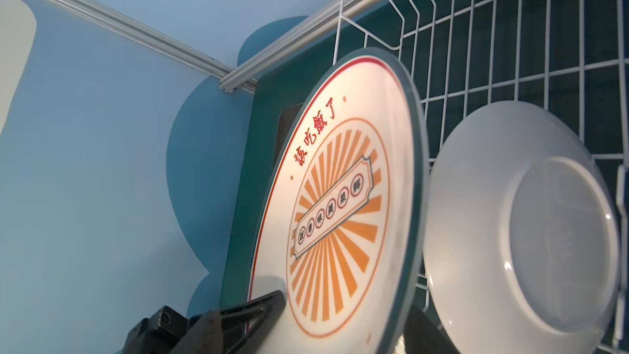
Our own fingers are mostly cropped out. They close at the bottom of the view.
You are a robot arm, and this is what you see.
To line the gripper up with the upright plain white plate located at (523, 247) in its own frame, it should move 141 mm right and 33 mm down.
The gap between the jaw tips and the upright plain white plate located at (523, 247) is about 164 mm.
